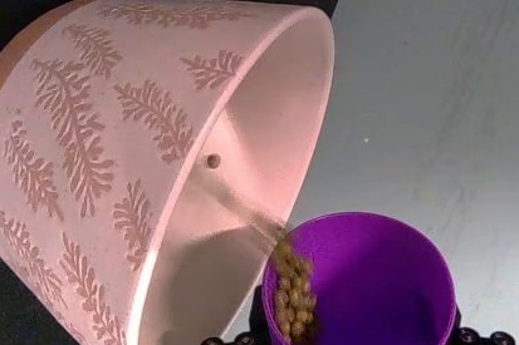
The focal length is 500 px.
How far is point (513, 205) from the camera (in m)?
0.700
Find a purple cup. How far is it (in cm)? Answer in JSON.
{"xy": [375, 315], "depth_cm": 16.7}
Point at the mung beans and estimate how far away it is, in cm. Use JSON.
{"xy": [290, 287], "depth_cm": 15.6}
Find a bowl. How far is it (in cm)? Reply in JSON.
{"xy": [81, 134], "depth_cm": 11.9}
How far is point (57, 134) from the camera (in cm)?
12.2
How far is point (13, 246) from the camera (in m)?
0.133
